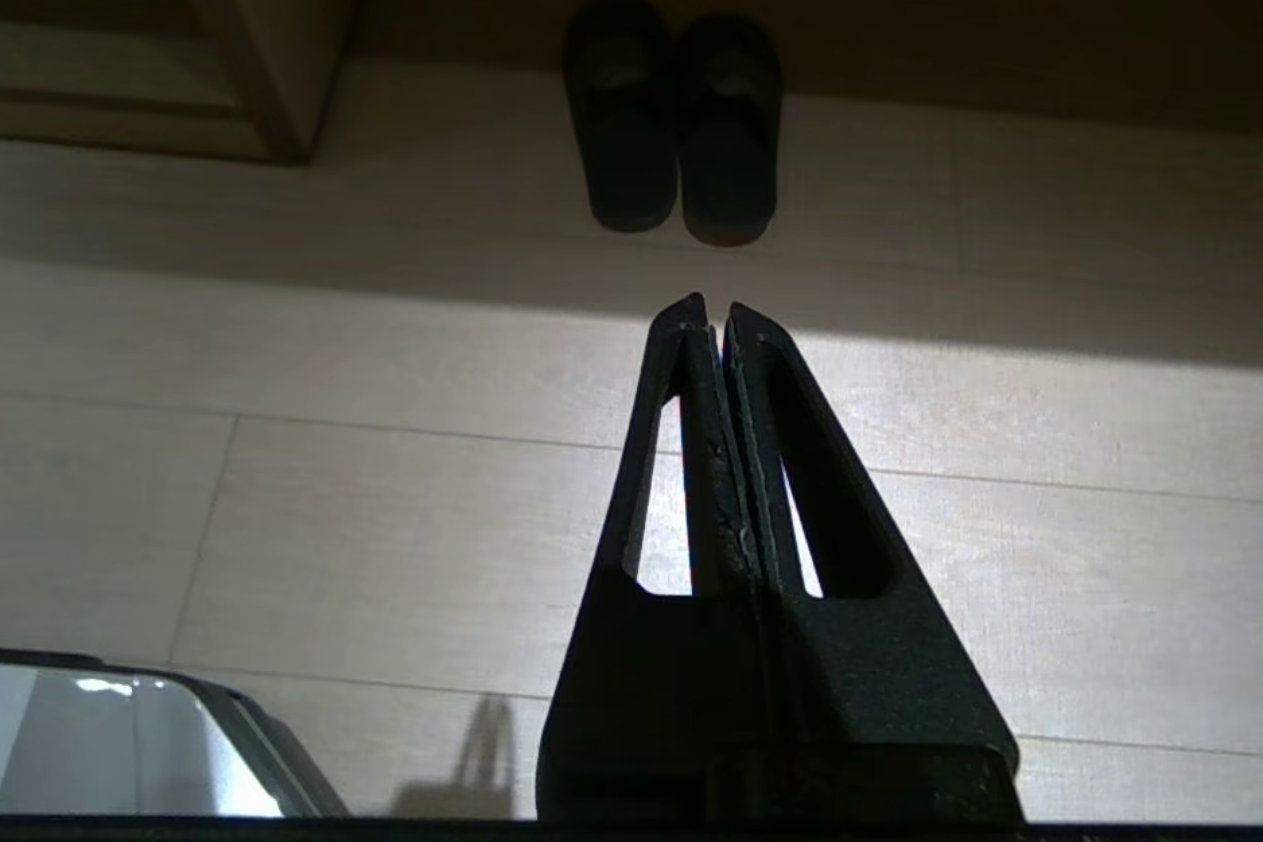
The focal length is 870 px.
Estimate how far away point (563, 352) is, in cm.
73.5
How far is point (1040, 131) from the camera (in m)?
0.844
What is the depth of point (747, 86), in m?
0.799
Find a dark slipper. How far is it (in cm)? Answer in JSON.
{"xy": [614, 35], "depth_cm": 81.6}
